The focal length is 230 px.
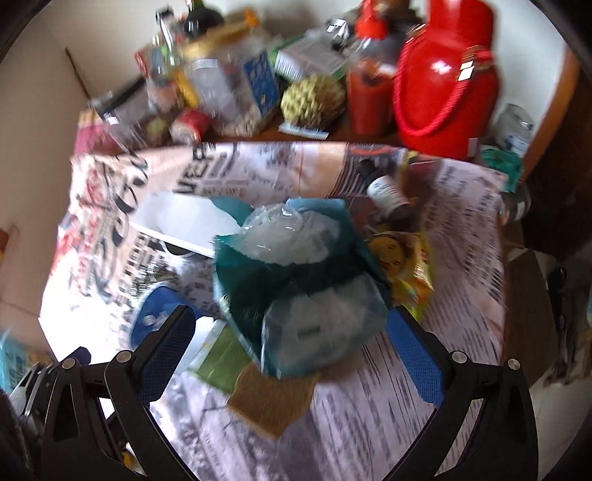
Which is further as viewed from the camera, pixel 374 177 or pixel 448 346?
pixel 374 177

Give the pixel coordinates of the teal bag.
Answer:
[296, 278]

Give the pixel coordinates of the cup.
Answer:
(159, 315)

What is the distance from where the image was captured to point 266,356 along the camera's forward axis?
11.2cm

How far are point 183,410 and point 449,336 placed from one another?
250 millimetres

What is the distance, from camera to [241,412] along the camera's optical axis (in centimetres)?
10.5

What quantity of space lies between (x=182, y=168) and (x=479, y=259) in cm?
39.5

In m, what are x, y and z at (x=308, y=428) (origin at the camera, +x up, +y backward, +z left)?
(-0.146, -0.138, -0.015)

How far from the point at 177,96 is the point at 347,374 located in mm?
434

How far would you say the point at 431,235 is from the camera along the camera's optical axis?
0.185m

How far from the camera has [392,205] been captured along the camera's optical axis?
18.6cm

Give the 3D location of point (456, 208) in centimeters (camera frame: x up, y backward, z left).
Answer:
(3.8, -18.9, -17.5)

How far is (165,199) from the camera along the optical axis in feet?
0.743

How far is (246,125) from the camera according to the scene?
29.1cm

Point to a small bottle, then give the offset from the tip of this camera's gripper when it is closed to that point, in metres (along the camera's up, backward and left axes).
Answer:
(389, 192), offset (0.084, -0.062, -0.090)

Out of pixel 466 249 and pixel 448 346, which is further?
pixel 466 249

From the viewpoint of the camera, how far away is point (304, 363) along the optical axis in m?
0.114

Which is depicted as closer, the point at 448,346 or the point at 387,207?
the point at 448,346

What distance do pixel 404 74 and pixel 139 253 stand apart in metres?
0.384

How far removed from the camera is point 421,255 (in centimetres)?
16.1
